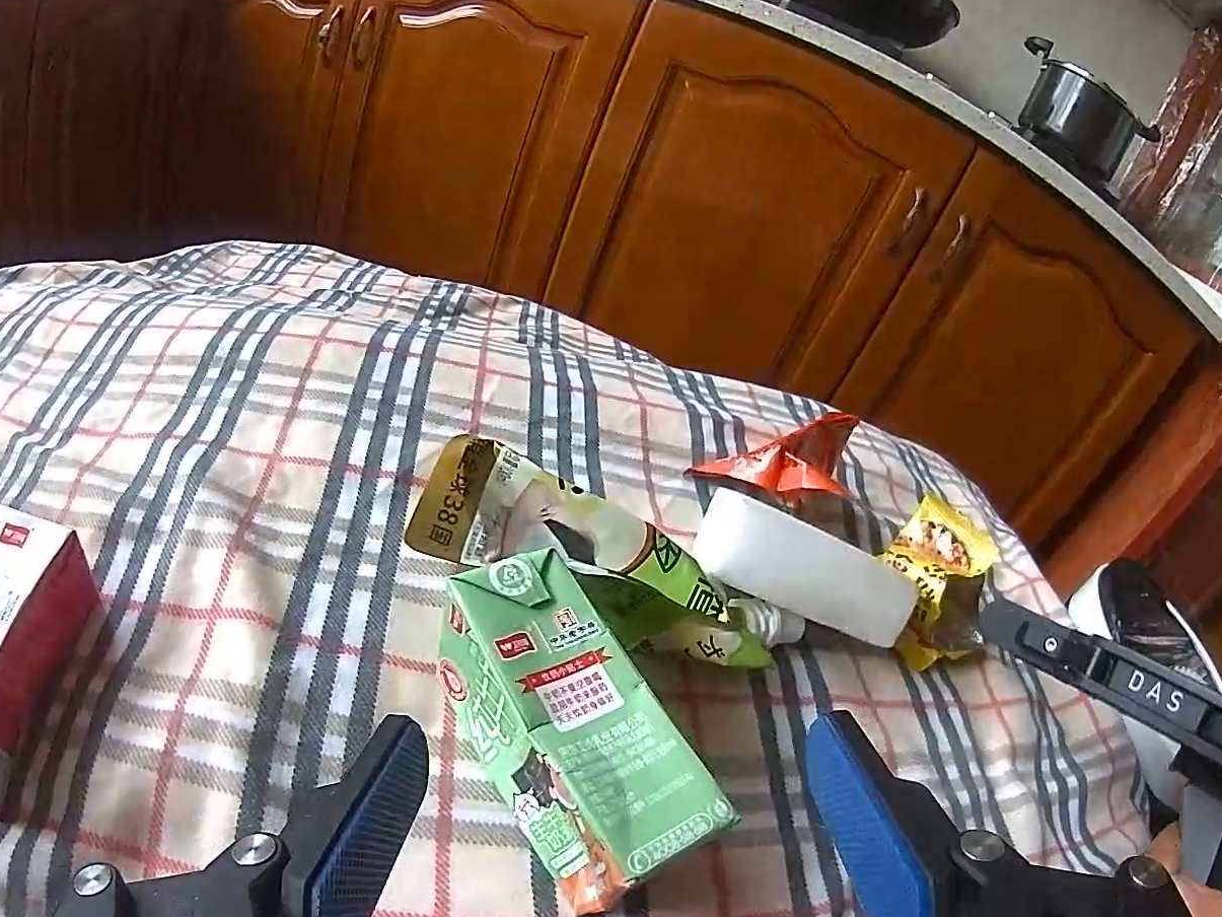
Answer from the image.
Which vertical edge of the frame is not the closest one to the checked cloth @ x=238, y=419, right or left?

right

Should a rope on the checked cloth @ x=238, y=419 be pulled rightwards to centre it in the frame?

yes

